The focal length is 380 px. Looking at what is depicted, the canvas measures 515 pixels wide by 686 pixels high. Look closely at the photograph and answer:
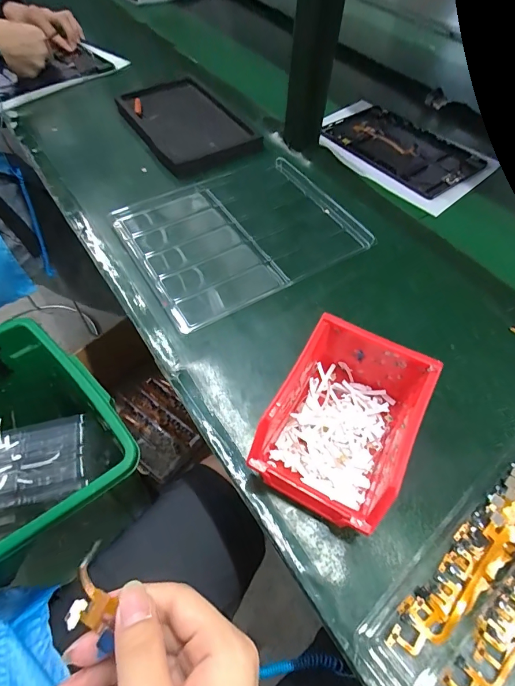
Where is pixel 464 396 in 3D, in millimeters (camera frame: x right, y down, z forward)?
(205, 53, 377)

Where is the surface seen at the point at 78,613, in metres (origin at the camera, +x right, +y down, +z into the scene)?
(-0.089, 0.135, 0.190)

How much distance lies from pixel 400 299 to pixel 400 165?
309mm

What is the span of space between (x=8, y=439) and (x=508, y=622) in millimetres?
578

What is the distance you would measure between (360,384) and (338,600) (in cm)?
17.9

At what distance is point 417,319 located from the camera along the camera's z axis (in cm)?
43.1

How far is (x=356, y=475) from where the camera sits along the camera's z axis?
1.063 ft

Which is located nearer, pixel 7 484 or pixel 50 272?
pixel 7 484

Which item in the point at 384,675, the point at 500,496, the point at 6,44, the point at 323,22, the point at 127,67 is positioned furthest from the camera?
the point at 127,67

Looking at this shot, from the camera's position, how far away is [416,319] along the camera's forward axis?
432 millimetres

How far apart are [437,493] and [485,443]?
7.2cm

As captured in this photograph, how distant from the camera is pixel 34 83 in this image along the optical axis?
0.69 m

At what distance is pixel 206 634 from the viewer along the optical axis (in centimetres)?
17.7

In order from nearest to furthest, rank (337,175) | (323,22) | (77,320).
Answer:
(323,22) < (337,175) < (77,320)

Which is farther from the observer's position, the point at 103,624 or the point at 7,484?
the point at 7,484

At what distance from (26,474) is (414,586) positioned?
0.48m

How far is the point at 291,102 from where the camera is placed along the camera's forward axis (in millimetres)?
583

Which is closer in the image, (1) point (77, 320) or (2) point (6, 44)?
(2) point (6, 44)

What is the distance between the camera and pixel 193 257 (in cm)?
46.9

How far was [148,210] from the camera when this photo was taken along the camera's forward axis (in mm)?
518

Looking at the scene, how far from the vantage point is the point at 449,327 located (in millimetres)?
424

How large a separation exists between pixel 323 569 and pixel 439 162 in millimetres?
644

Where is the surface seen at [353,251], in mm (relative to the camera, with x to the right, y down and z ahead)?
(121, -115, 480)
